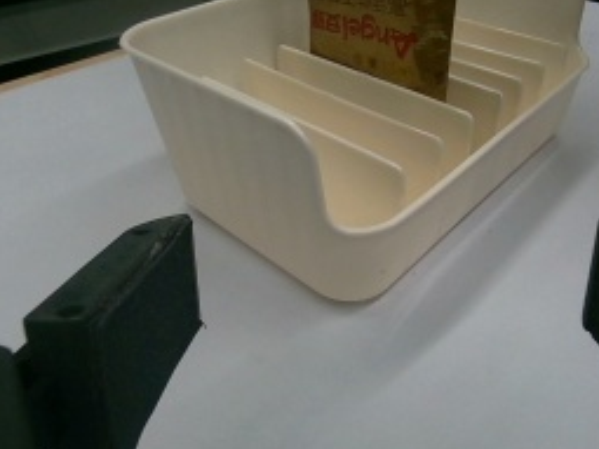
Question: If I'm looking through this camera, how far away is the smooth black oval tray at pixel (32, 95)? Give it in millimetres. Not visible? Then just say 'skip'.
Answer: skip

Question: How far is point (19, 66) from where the picture was taken? Give it in millimetres.
Answer: 1582

Question: Point to a packet. Not visible? Then just say 'skip'.
Answer: (386, 5)

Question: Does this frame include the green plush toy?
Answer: no

